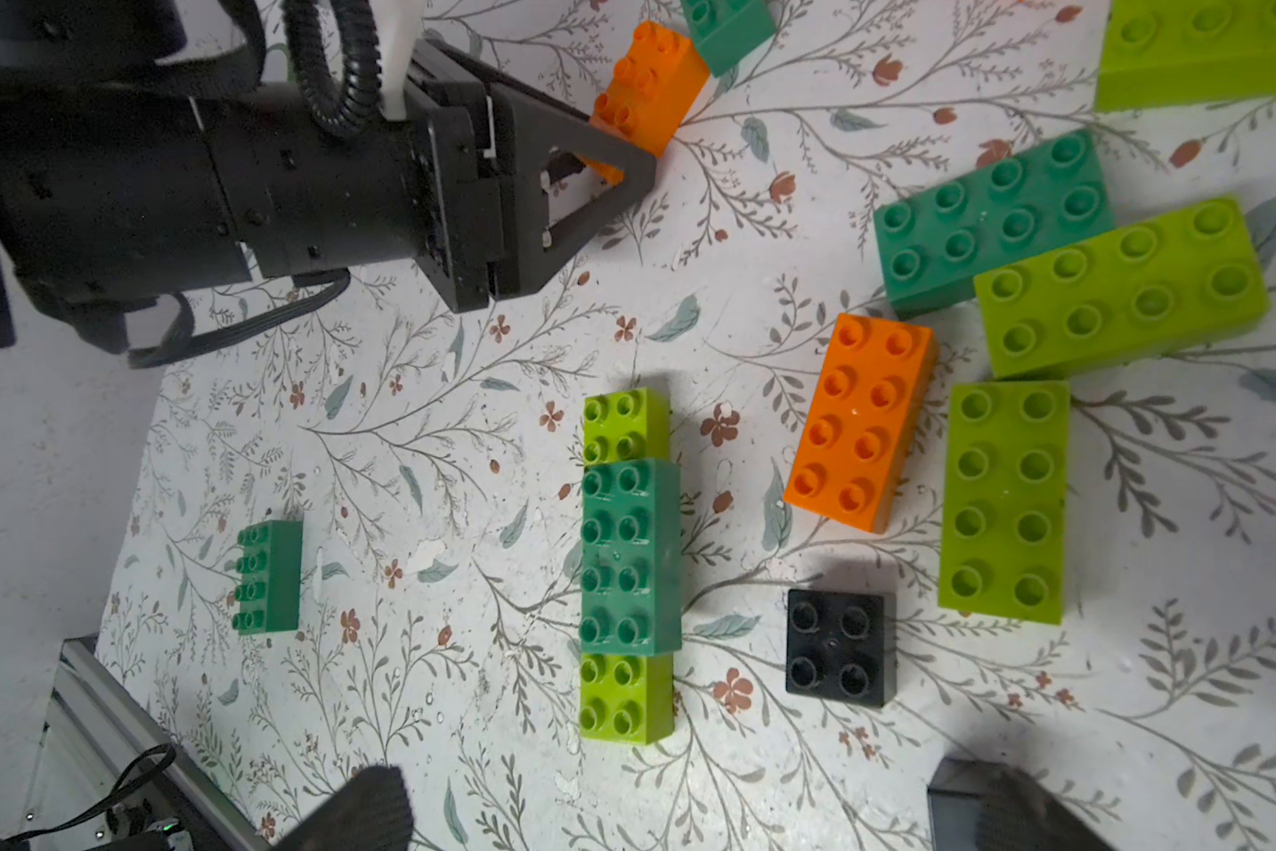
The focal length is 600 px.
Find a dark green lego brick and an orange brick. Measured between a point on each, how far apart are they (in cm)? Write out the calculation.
Dark green lego brick: at (1031, 204), depth ≈ 17.9 cm
Orange brick: at (876, 368), depth ≈ 19.6 cm
Gap in the image plane ≈ 6.0 cm
Depth gap = 19.6 − 17.9 = 1.7 cm
Straight-line distance = √(gap in the image plane² + depth gap²) = √(6.0² + 1.7²) = 6.2 cm
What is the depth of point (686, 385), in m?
0.26
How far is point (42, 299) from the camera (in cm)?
17.4
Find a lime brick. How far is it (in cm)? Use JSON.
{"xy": [1001, 542], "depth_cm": 17.0}
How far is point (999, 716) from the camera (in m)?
0.18
